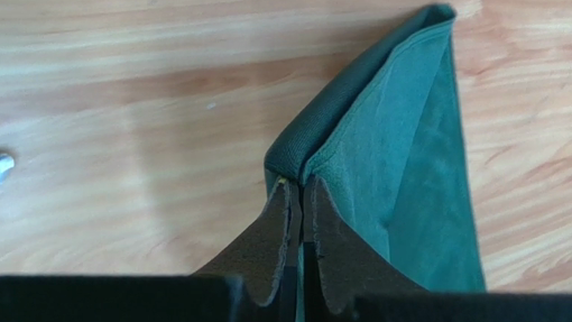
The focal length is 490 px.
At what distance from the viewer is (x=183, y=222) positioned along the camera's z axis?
291mm

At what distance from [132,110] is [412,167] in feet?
0.63

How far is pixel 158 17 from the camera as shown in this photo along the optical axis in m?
0.26

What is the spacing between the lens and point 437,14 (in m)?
0.32

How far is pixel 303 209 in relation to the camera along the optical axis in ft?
0.38

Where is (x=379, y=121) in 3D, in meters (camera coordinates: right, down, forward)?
(0.062, -0.026, 0.316)

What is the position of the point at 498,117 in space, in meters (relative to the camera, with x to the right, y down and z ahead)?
(0.161, -0.033, 0.357)

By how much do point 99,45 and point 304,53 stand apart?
0.383ft

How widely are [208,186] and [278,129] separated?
0.179 feet

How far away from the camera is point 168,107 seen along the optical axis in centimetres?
27.4

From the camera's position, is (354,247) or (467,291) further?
(467,291)

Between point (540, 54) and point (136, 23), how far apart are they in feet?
0.96

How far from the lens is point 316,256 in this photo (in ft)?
0.29

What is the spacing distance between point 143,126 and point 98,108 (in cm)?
2.5

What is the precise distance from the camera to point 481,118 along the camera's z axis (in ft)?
1.15

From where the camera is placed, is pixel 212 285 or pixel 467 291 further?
pixel 467 291

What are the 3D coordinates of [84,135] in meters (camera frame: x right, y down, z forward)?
(-0.107, -0.014, 0.262)

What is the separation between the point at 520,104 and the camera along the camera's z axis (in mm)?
362

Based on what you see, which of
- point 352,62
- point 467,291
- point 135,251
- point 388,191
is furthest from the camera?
point 467,291

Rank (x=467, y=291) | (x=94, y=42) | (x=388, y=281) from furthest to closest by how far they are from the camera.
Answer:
(x=467, y=291), (x=94, y=42), (x=388, y=281)

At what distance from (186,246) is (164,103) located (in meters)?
0.09

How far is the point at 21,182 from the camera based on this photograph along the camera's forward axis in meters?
0.26
